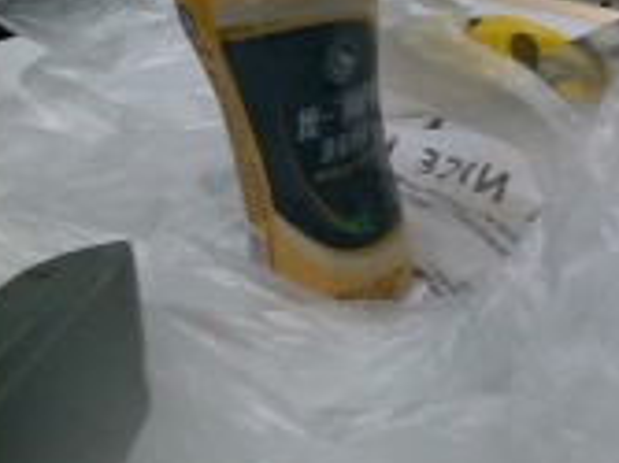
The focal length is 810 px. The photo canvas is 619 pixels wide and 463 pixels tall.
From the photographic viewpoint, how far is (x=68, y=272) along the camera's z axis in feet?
0.30

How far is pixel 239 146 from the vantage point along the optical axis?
257 mm

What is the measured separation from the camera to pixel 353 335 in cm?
26.0

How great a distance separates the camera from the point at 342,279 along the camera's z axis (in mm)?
271

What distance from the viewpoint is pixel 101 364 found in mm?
90

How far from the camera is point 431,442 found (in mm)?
225

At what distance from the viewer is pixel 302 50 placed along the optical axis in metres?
0.23

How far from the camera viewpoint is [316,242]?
26.4 cm

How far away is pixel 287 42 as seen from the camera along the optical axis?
22.7 cm
